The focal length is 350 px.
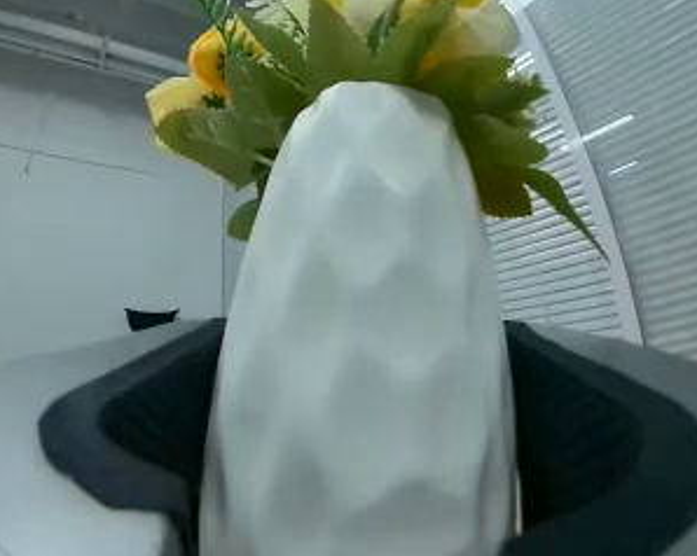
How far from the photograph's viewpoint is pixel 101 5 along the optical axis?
5.919 ft

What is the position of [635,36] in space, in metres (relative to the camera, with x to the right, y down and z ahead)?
(0.575, -0.430, 0.455)

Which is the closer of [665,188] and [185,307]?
[665,188]

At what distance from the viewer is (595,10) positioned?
50.1cm

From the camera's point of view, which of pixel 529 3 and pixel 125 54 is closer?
pixel 529 3

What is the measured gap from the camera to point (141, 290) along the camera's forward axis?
2159 mm

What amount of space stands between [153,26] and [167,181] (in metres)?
1.253

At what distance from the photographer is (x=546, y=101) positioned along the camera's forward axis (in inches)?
25.01

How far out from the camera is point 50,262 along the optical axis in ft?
6.198

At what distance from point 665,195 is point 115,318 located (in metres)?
2.567

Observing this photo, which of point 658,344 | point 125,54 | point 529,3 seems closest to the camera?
point 658,344

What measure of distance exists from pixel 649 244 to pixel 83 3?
3.359 meters

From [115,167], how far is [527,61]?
8.296 ft

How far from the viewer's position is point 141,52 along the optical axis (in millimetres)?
1792

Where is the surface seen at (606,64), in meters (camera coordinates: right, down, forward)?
(0.531, -0.394, 0.516)

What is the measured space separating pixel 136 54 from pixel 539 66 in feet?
7.706

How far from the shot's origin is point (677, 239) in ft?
1.587

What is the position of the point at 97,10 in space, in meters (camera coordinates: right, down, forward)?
(-1.929, -1.773, 1.785)

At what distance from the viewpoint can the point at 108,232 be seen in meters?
2.087

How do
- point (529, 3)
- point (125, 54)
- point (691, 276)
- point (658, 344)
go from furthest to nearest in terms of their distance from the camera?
point (125, 54) > point (529, 3) > point (658, 344) > point (691, 276)

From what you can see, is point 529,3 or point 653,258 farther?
point 529,3

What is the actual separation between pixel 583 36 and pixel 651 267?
1.643 ft

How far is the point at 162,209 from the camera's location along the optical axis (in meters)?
2.267
